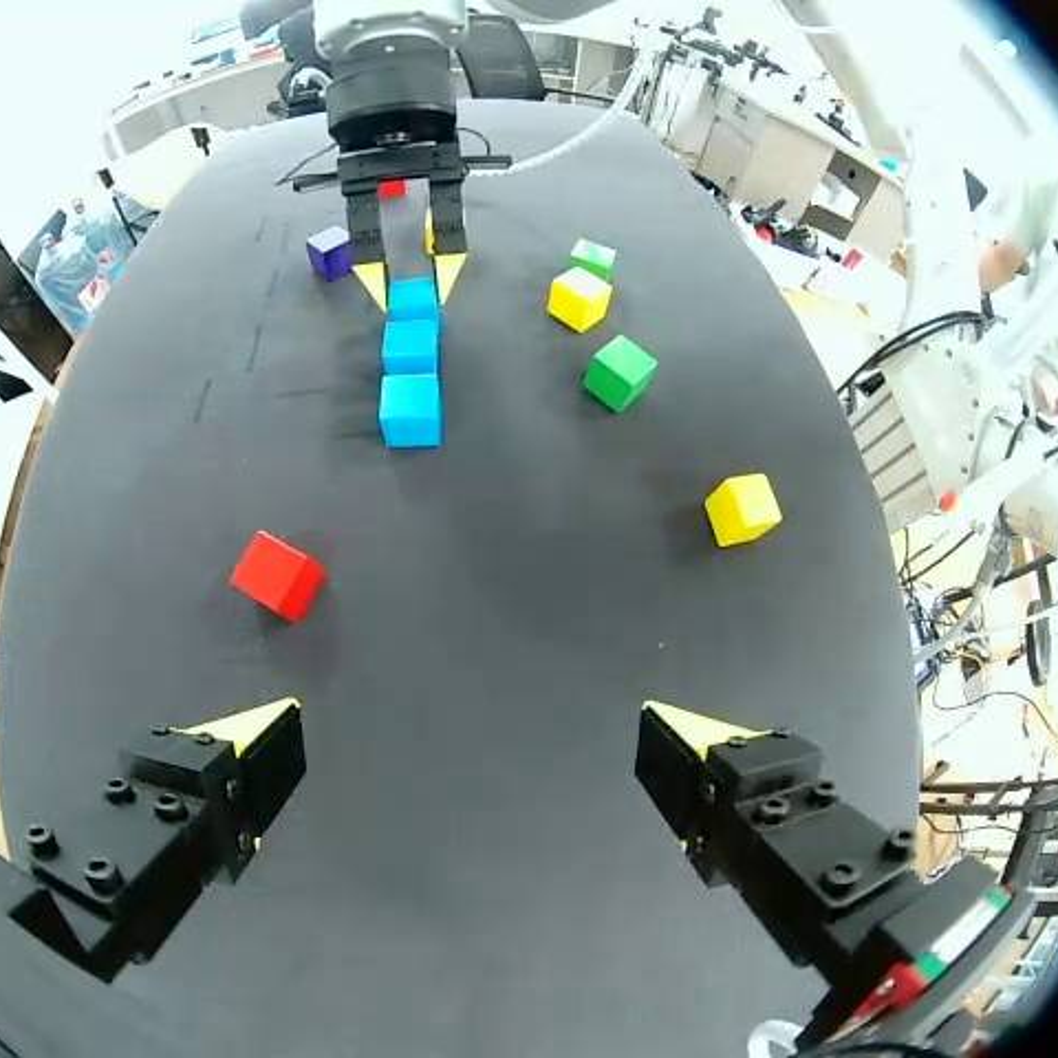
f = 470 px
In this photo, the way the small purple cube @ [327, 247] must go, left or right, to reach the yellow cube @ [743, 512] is right.
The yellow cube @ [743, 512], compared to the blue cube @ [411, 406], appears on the right side in the image.
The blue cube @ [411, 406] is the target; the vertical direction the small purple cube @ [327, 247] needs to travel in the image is down.
